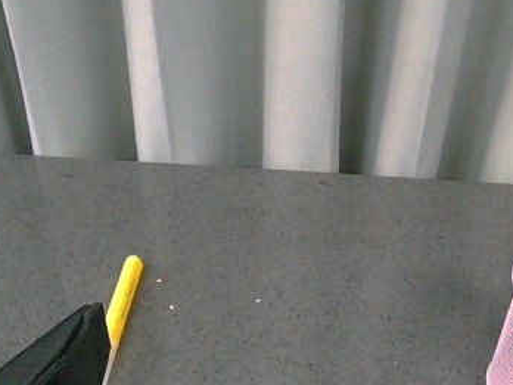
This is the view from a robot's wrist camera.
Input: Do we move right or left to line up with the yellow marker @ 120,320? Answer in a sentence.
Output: For alignment with the yellow marker @ 120,320, the direction of travel is left.
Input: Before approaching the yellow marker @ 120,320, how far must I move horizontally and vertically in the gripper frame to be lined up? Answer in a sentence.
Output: To center the yellow marker @ 120,320 on the tool axis, the gripper moves 5.2 inches left and 8.9 inches down.
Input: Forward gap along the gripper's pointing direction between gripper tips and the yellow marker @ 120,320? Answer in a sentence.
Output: The axial distance from the jaws to the yellow marker @ 120,320 is 10.2 inches.
